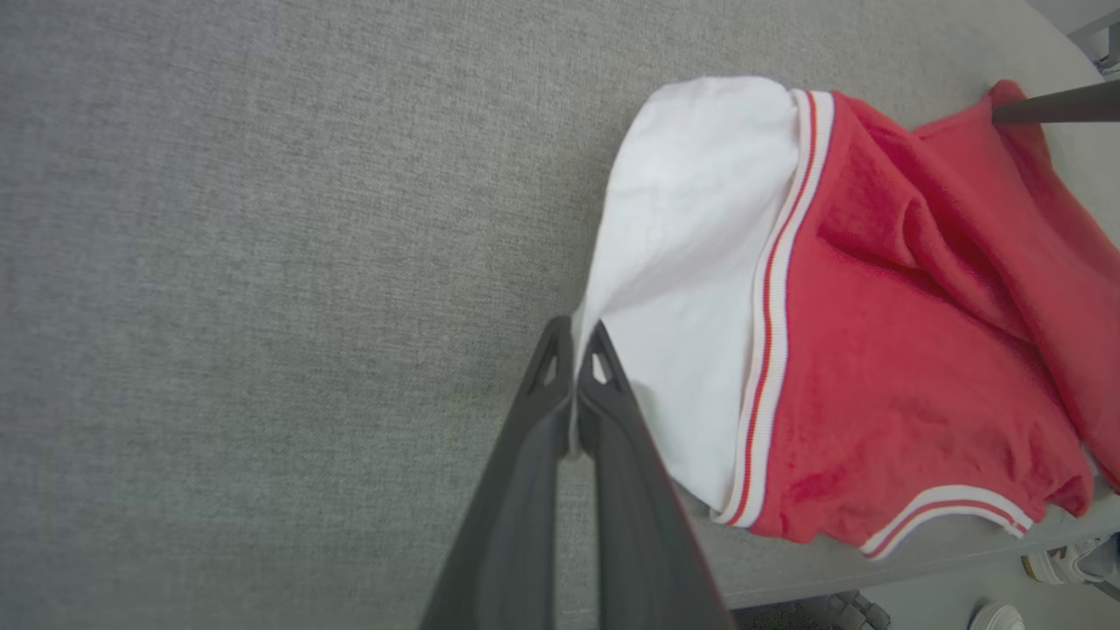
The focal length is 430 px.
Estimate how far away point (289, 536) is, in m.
0.118
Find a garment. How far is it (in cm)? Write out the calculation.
Position in the image: (904, 408)
Endpoints: (847, 97), (847, 542)
Apparent span = 542 − 97 = 445 px
Physical span ≈ 18.3 cm
Distance = focal length × physical span ÷ apparent span = 430 × 18.3 ÷ 445 = 17.7 cm
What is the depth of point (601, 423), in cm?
7.5
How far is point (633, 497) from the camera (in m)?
0.063
